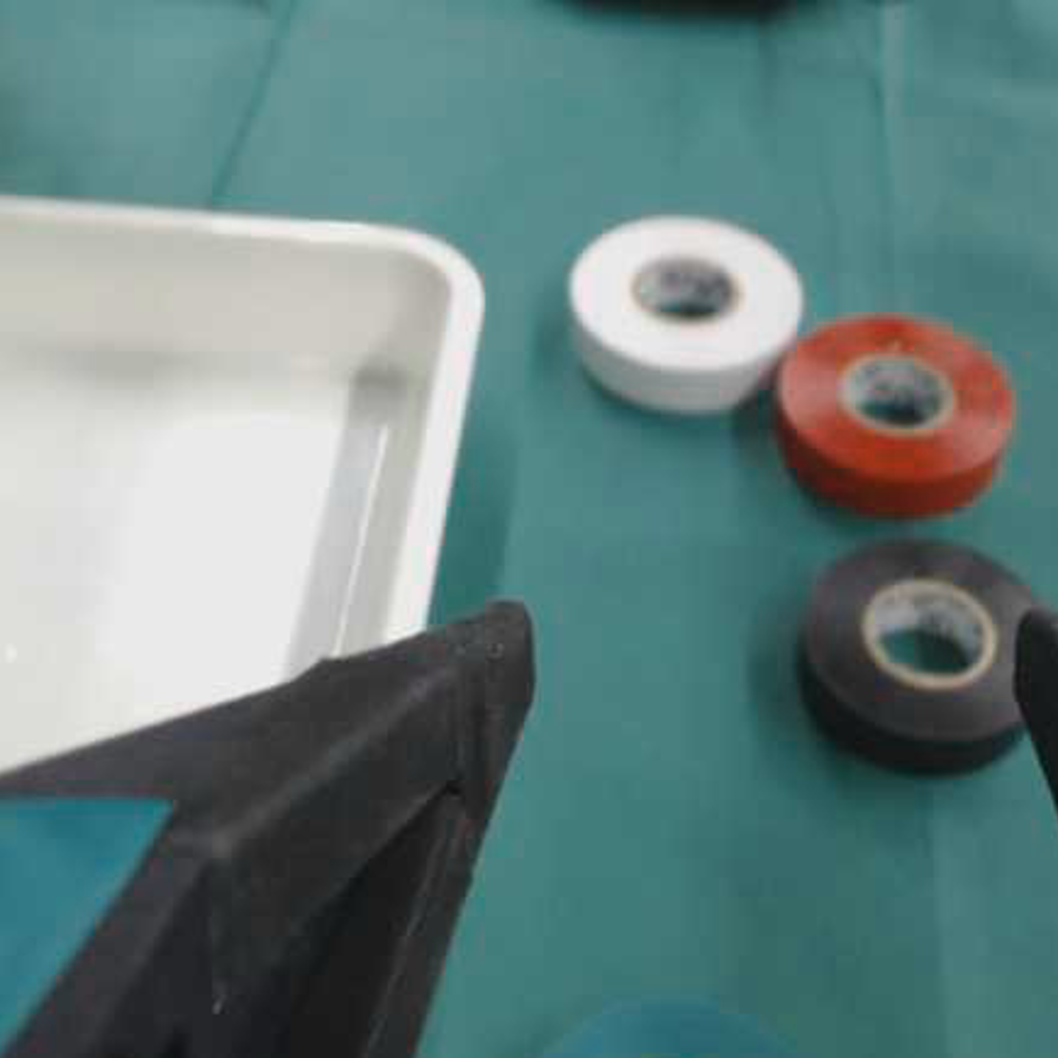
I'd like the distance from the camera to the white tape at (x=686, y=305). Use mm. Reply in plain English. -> In this image, the depth of the white tape at (x=686, y=305) is roughly 529 millimeters.
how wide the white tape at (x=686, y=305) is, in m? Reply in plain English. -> The white tape at (x=686, y=305) has a width of 0.074 meters.
